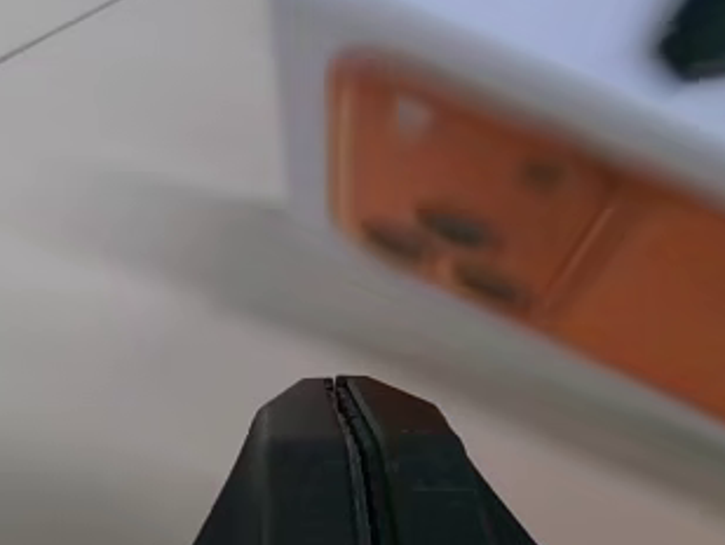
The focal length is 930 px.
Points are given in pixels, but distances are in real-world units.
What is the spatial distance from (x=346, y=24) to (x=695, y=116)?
47 millimetres

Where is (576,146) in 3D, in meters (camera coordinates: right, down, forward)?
(0.028, -0.017, 0.129)

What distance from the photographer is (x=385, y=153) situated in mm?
150

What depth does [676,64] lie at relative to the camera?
0.393 feet

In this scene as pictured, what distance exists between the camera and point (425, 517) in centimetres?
6.8

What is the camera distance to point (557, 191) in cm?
13.8

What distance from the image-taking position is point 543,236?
0.480 feet

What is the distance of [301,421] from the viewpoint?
0.265 feet

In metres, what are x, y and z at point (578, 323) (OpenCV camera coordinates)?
(0.035, 0.009, 0.157)

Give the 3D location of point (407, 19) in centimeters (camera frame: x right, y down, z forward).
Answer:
(0.6, -3.4, 12.8)

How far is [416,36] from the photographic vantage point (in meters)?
0.129

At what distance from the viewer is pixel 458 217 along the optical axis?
15.3 cm

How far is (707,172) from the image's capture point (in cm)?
12.2
